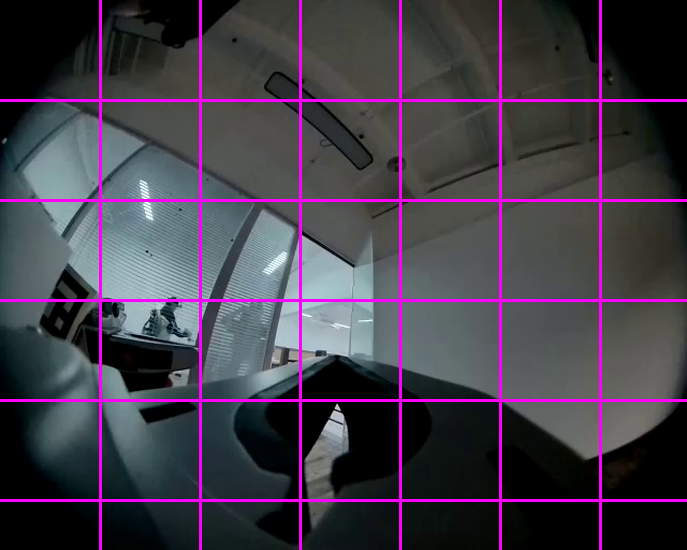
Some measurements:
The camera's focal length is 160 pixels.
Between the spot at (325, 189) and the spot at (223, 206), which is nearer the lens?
spot at (223, 206)

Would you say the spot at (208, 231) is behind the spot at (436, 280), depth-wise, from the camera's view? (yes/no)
no

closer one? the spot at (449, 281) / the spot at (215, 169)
spot at (215, 169)

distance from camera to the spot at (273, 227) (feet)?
4.4

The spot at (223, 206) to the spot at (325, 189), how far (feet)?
4.7

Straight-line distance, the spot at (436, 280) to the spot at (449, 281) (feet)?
0.4

